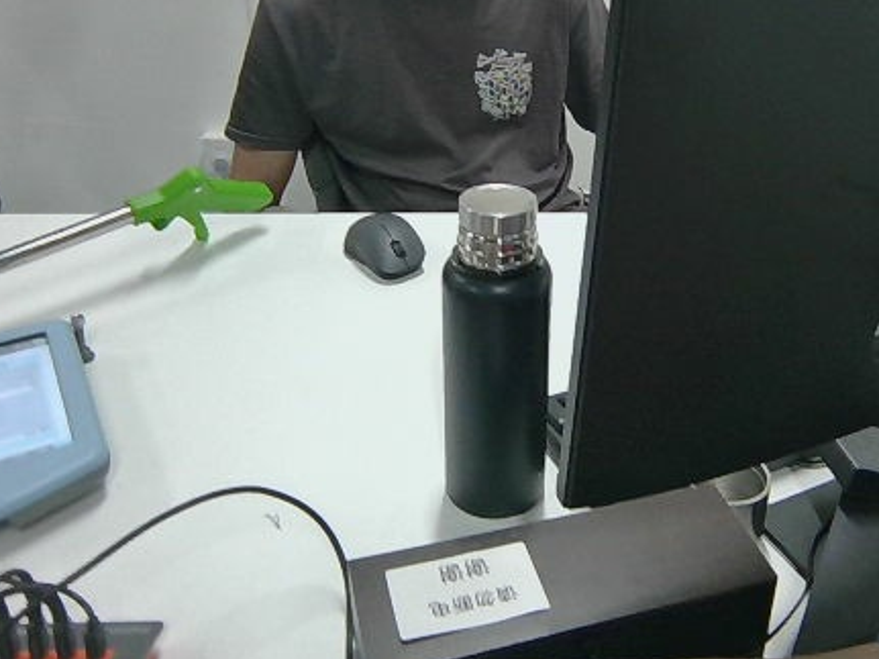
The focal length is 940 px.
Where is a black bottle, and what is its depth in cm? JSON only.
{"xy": [498, 274], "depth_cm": 57.7}
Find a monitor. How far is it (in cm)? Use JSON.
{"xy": [869, 25], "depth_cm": 39.3}
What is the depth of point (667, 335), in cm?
43.4
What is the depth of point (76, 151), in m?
2.24
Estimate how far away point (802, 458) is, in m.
0.70
